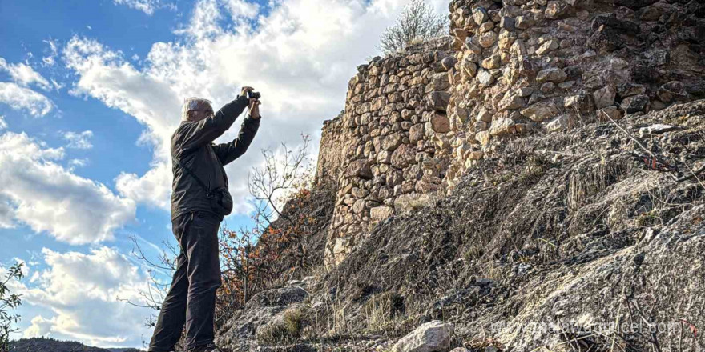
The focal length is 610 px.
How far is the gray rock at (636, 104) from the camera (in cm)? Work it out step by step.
Endpoints: (620, 106), (649, 101)
True size ≈ 29.2 cm
Size in the image = √((649 − 620)² + (106 − 101)²) = 29 px
Depth = focal length × true size / size in the image = 610 × 29.2 / 29 = 614.2 cm
